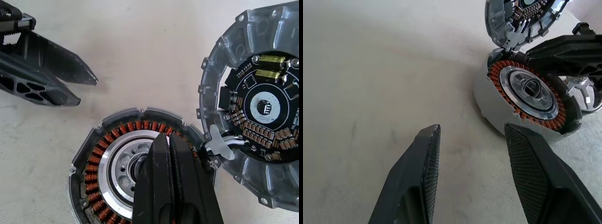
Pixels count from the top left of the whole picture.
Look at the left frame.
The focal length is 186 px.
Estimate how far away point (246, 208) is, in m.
0.13
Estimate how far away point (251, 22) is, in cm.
8.7
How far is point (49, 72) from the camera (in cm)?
12.4
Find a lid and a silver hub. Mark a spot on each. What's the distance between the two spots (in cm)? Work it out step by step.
Lid: at (261, 108), depth: about 9.1 cm
Silver hub: at (112, 158), depth: about 12.3 cm
Gap across the image: about 8.7 cm
Depth gap = 12.3 - 9.1 = 3.2 cm
Total distance = sqrt(gap across the image^2 + depth gap^2) = sqrt(8.7^2 + 3.2^2) = 9.3 cm
